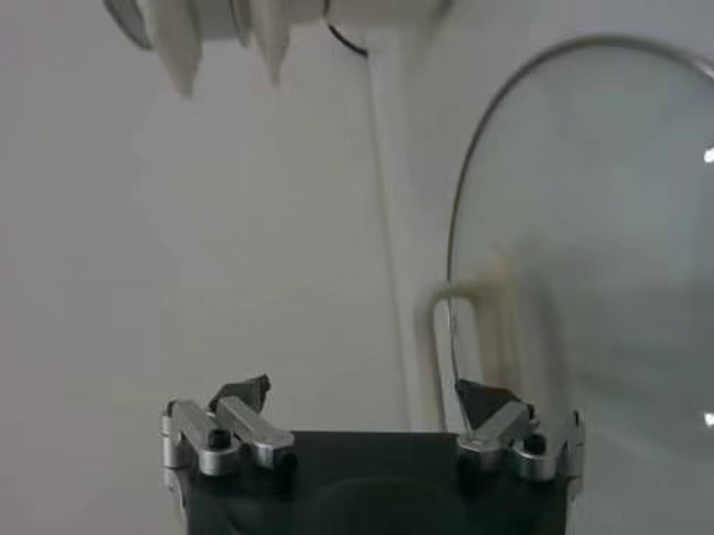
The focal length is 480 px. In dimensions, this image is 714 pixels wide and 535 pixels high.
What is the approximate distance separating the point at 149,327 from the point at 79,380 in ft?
0.320

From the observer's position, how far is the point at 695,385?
0.545 feet

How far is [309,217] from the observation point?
59.1 centimetres

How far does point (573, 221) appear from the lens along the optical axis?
8.76 inches

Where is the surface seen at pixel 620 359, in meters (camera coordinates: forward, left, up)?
(0.202, -0.110, -0.039)

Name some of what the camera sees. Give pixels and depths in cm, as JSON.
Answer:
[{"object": "cover", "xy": [636, 292], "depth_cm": 18.9}]

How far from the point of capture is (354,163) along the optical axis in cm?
60.3

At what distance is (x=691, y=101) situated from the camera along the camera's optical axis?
15.7cm

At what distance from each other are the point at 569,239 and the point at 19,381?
1.942 ft

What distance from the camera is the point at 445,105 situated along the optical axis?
1.184 feet

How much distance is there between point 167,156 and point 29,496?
0.421m

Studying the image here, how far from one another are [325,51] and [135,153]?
10.59 inches

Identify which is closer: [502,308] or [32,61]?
[502,308]

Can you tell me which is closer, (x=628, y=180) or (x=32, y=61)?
(x=628, y=180)

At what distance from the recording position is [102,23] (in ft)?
1.905

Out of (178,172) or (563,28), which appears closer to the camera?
(563,28)

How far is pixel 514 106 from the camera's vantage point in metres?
0.264

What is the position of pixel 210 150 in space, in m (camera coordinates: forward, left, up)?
(0.585, 0.181, 0.144)
